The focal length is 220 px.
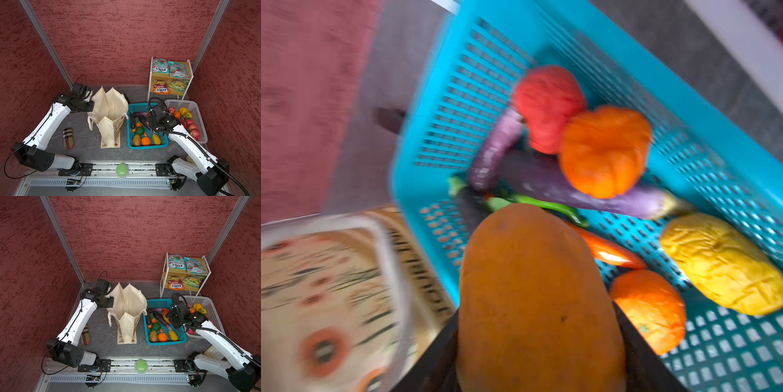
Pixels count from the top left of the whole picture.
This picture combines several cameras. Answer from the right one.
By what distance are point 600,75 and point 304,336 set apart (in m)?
0.295

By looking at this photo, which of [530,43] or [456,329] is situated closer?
[456,329]

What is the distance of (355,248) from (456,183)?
12.4 centimetres

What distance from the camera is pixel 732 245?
15.2 cm

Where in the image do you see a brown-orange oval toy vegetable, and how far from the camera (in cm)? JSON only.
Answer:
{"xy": [530, 271], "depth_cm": 7.5}

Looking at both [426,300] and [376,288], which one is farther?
[426,300]

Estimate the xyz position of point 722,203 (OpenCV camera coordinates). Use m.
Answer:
(0.153, 0.005, 0.158)

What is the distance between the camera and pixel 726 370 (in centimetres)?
15.7

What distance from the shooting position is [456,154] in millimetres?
289

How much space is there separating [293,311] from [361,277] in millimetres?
47

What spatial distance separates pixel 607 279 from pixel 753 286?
0.128 metres

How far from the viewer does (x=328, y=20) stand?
1.300 feet

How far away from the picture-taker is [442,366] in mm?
76

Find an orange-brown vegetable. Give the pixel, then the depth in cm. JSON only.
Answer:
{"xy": [537, 298], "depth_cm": 6.9}

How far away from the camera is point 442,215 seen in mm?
284

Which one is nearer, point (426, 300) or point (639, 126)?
point (639, 126)

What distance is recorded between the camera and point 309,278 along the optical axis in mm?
213

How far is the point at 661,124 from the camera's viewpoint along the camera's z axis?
14.1 centimetres

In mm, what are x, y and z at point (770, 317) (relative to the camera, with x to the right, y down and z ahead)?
(180, 82, 150)
